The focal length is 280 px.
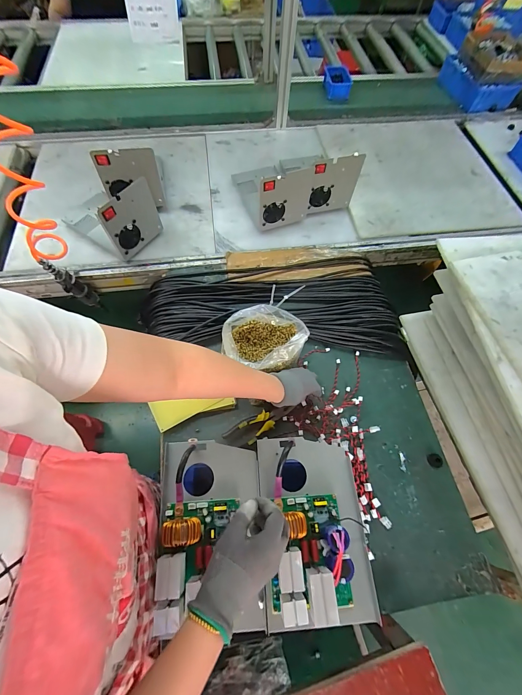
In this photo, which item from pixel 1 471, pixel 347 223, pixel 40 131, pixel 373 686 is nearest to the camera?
pixel 1 471

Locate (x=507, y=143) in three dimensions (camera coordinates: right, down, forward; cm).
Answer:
(96.5, -80.3, 110.7)

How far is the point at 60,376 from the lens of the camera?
228 millimetres

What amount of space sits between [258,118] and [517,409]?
130.7cm

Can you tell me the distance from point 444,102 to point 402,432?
145.3 centimetres

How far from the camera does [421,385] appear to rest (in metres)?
1.290

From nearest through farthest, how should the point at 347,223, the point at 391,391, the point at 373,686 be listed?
the point at 373,686 < the point at 391,391 < the point at 347,223

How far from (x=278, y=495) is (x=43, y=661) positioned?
36.2 cm

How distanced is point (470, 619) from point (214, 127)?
2.064 metres

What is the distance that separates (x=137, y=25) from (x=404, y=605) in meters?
1.500

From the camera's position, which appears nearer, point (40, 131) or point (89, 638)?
point (89, 638)

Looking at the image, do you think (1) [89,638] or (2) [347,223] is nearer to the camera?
(1) [89,638]

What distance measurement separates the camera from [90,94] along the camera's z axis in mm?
1114

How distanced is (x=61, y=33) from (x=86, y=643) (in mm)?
2318

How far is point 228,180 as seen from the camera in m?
0.937

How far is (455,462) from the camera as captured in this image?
1.163 metres

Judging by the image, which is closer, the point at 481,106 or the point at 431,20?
the point at 481,106

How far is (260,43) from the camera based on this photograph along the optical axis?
5.322 feet

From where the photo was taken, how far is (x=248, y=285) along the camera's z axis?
772 millimetres

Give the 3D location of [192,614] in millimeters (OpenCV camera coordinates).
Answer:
(-72, 280, 296)

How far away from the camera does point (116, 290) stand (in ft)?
2.764

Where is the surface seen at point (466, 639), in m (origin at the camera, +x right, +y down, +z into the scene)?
(0.737, 1.048, 1.012)

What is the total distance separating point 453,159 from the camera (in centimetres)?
104.7
